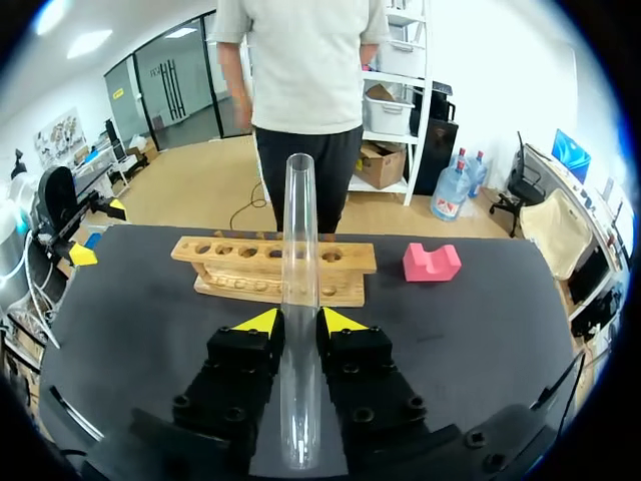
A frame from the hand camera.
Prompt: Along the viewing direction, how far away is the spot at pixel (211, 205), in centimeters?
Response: Approx. 176.5 cm.

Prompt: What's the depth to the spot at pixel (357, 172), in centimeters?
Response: Approx. 155.1 cm.

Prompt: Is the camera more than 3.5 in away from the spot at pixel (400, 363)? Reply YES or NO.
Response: YES.

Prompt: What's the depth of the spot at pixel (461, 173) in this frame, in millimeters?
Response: Approx. 1198 mm.

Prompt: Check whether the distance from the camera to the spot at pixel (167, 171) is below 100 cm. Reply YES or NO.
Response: NO.

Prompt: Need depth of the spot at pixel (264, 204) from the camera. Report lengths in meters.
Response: Approx. 1.723 m.

